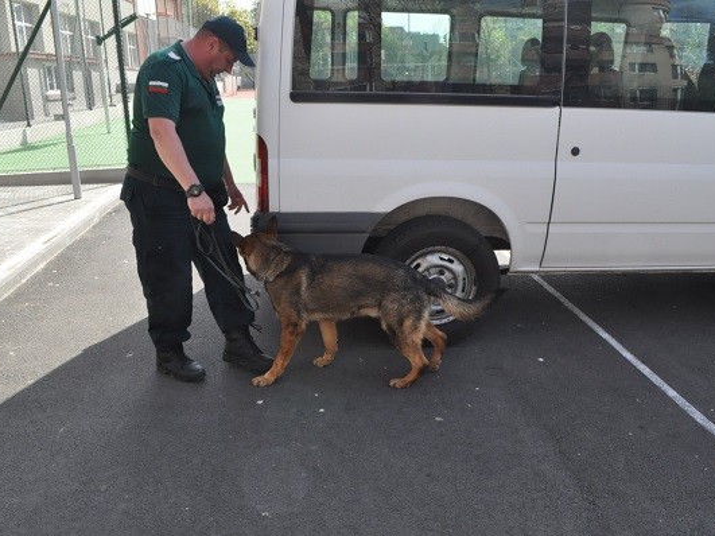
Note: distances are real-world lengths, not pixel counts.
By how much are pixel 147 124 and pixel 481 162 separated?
1958 mm

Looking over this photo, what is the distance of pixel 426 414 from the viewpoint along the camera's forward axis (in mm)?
3544

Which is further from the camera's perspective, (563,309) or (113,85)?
(113,85)

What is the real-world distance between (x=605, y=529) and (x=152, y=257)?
8.68 feet

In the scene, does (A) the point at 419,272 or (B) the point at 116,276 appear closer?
(A) the point at 419,272

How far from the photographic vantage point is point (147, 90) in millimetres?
3275

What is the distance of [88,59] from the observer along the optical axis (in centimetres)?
2276

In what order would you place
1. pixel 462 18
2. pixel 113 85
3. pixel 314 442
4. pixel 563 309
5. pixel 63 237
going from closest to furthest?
pixel 314 442 → pixel 462 18 → pixel 563 309 → pixel 63 237 → pixel 113 85

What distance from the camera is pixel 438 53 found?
12.8 ft

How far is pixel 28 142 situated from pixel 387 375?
1282cm

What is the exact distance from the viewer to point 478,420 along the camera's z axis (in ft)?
11.4

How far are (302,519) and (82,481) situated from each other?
1.04 meters

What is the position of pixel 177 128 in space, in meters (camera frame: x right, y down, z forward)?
(-0.97, -0.75, 3.51)

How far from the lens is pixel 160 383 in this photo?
3.88m

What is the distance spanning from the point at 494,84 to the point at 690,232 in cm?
167

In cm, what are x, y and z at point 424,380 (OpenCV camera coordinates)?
(41, 68, 394)

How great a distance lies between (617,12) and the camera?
3.91 metres

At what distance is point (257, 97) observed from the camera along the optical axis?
3.95m

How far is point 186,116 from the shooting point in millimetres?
3501

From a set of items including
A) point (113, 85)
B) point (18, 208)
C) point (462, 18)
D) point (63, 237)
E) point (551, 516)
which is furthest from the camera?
point (113, 85)

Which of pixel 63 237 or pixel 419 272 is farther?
pixel 63 237

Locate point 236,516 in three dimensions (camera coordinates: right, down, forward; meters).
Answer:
(-0.50, 1.03, 2.70)

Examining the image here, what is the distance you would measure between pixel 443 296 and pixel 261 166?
1342 millimetres
